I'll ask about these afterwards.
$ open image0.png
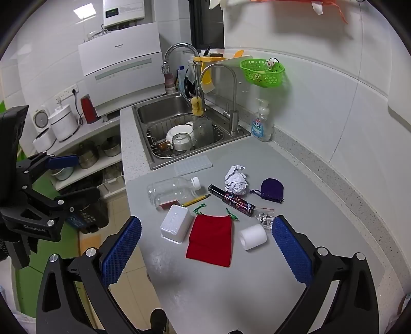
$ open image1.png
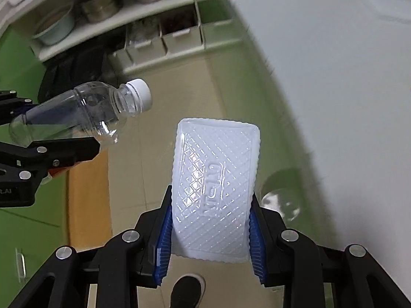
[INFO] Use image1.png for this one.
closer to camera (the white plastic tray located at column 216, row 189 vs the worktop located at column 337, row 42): white plastic tray
